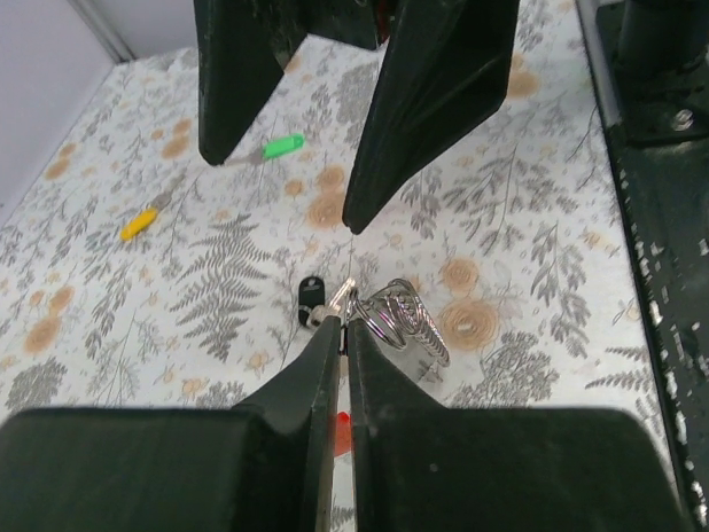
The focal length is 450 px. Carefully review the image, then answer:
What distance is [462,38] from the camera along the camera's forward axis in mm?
149

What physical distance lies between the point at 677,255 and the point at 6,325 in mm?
609

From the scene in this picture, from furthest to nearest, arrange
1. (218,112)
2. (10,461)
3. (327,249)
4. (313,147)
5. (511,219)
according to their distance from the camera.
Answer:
(313,147)
(327,249)
(511,219)
(218,112)
(10,461)

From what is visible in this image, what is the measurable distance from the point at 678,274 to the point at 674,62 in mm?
190

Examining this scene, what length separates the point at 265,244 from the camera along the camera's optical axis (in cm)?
41.4

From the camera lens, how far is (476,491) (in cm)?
3.1

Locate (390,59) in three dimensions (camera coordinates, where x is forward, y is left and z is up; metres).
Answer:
(0.130, -0.011, 0.060)

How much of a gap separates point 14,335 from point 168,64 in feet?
1.52

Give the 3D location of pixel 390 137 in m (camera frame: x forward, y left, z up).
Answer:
(0.139, -0.011, 0.040)

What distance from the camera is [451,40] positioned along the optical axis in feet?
0.48

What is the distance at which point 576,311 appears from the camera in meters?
0.29

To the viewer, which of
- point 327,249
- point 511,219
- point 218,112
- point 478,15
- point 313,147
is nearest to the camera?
point 478,15

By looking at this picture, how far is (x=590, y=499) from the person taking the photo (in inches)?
1.20

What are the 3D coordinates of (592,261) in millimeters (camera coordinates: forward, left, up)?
(310, -166, 3)

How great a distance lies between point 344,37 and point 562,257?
0.719 ft

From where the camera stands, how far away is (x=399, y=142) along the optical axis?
0.479 feet

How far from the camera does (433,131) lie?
0.17 metres

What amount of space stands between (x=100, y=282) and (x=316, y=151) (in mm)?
260

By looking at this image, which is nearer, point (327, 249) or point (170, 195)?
point (327, 249)

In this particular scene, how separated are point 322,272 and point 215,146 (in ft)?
0.67

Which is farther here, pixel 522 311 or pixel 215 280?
pixel 215 280

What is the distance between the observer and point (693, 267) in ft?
0.94

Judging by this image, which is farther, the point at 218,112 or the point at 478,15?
the point at 218,112
